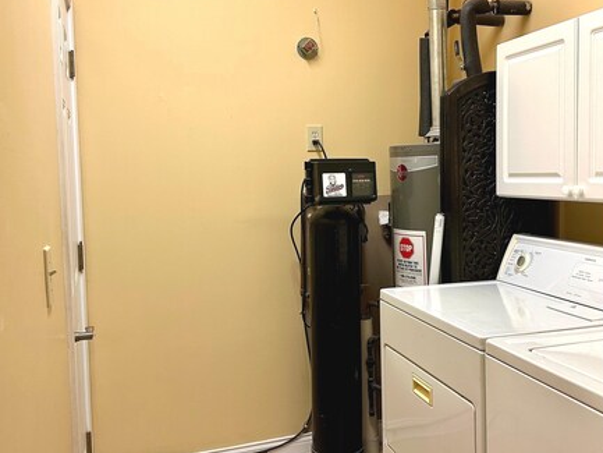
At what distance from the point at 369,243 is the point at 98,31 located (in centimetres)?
152

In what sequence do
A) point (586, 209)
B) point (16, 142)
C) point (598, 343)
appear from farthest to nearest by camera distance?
point (586, 209) → point (598, 343) → point (16, 142)

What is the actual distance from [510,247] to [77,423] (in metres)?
1.64

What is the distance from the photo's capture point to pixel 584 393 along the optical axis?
122 cm

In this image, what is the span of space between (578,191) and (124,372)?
197 cm

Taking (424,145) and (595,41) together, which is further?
(424,145)

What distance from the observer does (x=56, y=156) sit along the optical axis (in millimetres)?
1768

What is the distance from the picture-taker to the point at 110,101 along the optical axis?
8.54 feet

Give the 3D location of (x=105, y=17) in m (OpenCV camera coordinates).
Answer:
(-0.81, -0.87, 2.57)

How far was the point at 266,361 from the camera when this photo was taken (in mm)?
2866

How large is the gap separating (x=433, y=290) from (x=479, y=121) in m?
0.70

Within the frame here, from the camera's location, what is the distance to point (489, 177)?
2348mm

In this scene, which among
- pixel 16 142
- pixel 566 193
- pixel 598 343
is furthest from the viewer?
pixel 566 193

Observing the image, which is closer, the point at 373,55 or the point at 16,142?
the point at 16,142

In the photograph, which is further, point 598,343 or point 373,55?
point 373,55

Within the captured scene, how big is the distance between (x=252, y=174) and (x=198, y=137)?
0.95 feet

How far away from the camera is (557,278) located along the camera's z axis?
2007 millimetres

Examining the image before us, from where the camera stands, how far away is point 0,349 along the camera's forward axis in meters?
0.86

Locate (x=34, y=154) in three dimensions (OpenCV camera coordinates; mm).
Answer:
(-560, -153, 1319)

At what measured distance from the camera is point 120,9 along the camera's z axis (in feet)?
8.48

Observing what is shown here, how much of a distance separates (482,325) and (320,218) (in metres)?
1.00

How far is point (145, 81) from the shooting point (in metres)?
2.64

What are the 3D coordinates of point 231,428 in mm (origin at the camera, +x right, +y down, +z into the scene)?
(-314, 922, 2842)
